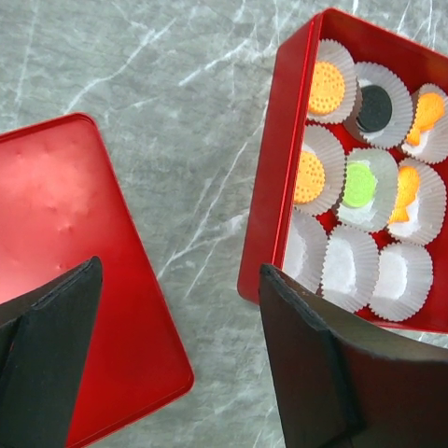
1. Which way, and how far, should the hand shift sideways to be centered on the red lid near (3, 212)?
Left: 139 mm
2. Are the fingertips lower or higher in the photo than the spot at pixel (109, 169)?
Lower
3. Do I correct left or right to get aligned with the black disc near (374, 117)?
Right
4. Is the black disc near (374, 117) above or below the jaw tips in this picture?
Above
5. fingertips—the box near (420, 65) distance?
337 mm
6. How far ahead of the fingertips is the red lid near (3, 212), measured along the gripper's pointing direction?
100 mm
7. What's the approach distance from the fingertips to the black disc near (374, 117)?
232 mm
